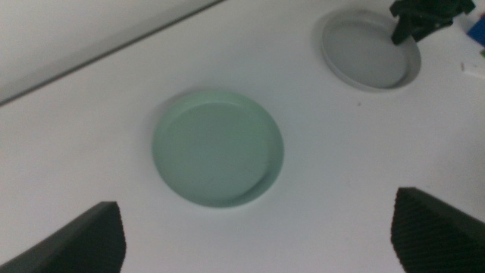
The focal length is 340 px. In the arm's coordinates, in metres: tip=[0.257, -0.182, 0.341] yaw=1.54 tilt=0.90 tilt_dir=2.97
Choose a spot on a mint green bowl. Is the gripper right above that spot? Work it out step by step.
Mint green bowl: pixel (216, 148)
Where the gripper would land: below the image
Offset right in the image ≈ 0.010 m
Offset up in the image ≈ 0.197 m
Image right, in the arm's axes = (cos(yaw), sin(yaw)) = (cos(1.54), sin(1.54)) = (0.031, 1.000)
Image up, in the arm's axes = (-sin(yaw), cos(yaw)) = (-1.000, 0.031)
Move = offset right * image right + offset up * image up = 0.010 * (0.031, 1.000) + 0.197 * (-1.000, 0.031) = (-0.197, 0.016) m
Target = tip + move = (0.257, -0.182) + (-0.197, 0.016) = (0.060, -0.166) m
Length of the move = sqrt((-0.197)^2 + 0.016^2) = 0.198 m
Lined up (within 0.02 m)? 0.198 >= 0.02, so no
